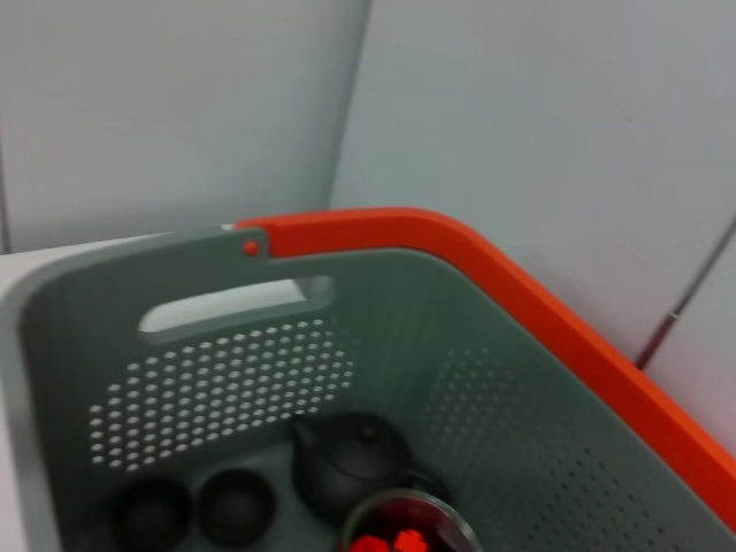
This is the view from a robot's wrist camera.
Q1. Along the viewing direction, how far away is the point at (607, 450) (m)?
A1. approx. 0.35m

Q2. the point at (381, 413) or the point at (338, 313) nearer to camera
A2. the point at (338, 313)

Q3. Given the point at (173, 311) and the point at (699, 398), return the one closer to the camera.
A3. the point at (699, 398)

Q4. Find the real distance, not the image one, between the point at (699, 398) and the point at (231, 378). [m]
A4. approx. 0.27m

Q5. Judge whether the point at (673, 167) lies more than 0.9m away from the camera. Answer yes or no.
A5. no

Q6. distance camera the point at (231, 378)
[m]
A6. approx. 0.41m

